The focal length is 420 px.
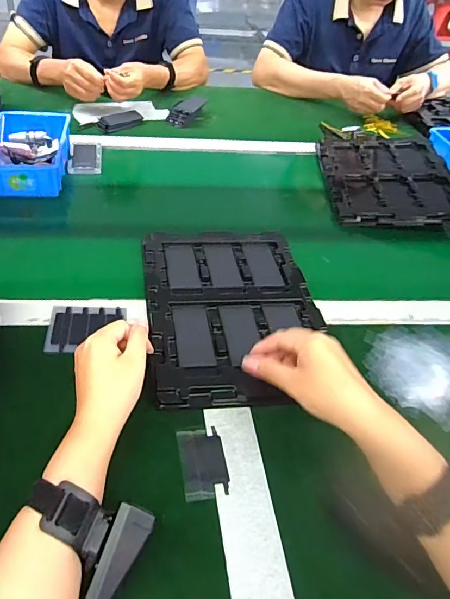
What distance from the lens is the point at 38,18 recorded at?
0.944 m

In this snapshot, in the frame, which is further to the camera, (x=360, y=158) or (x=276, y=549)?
(x=360, y=158)

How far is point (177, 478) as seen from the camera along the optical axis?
419 millimetres

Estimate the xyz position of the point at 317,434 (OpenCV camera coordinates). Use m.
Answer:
(0.088, 0.133, 0.466)

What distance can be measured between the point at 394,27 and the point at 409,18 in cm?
4.2

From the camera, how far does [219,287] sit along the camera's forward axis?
0.572m

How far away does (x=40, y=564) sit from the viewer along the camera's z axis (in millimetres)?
303

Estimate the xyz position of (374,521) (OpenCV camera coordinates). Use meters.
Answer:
(0.123, 0.187, 0.412)

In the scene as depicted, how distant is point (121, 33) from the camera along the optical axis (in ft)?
3.370

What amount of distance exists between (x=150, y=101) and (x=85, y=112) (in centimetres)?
15.9

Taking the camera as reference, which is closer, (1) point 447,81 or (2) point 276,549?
(2) point 276,549

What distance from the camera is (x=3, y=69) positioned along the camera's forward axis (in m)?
0.929

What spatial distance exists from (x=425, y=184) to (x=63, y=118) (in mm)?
681

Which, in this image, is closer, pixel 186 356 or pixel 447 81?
pixel 186 356

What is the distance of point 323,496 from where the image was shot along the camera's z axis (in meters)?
0.429

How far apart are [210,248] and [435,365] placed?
1.031 ft

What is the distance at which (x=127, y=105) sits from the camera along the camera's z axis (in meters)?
0.923

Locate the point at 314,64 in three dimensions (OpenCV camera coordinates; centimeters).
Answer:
(23.7, -64.8, 112.0)

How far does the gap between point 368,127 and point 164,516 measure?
0.950 meters

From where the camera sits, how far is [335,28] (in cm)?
108.1

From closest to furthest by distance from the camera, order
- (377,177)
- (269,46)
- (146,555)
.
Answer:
(146,555), (377,177), (269,46)

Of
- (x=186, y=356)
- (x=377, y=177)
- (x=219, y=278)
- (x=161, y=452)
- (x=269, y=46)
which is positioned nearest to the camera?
(x=161, y=452)

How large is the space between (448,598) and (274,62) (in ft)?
3.549
